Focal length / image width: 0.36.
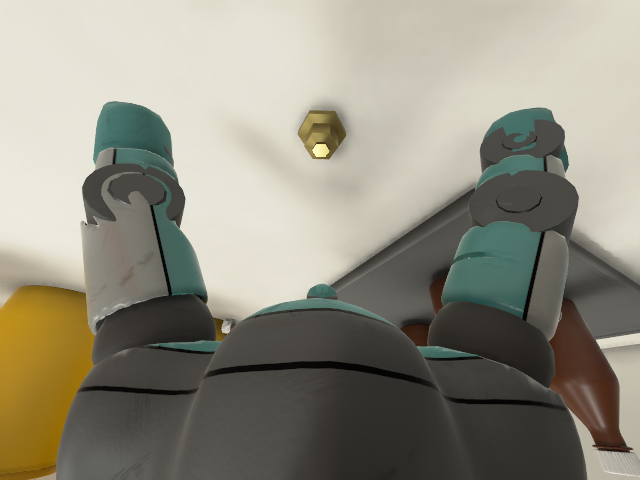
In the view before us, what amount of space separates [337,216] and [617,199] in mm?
214

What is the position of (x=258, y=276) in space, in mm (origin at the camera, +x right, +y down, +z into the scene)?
(-79, 47, 322)

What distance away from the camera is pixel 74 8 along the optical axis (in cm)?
11.3

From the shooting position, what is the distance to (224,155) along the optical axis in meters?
0.173

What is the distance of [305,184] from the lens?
192 mm

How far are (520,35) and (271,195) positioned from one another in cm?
16.8

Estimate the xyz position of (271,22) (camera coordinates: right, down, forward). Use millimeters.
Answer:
(-22, -99, 114)

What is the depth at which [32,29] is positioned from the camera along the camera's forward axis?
11.9cm

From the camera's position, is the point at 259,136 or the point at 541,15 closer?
the point at 541,15

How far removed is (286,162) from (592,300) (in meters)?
0.421

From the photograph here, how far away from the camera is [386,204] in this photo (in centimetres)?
20.6

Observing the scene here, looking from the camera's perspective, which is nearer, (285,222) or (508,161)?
(508,161)

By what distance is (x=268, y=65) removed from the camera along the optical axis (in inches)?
5.03

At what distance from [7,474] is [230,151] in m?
0.454

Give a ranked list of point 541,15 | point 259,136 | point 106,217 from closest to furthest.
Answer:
point 106,217 < point 541,15 < point 259,136

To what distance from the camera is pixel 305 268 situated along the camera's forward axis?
299 mm

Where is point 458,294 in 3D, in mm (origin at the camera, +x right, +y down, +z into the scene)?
(34, 13, 61)

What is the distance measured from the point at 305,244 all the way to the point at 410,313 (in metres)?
0.228

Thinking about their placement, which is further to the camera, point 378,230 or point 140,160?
point 378,230

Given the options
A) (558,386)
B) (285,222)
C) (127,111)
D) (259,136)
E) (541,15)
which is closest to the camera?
(127,111)

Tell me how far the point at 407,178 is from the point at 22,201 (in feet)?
1.083

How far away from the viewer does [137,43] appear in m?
0.122

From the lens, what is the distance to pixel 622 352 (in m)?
0.505
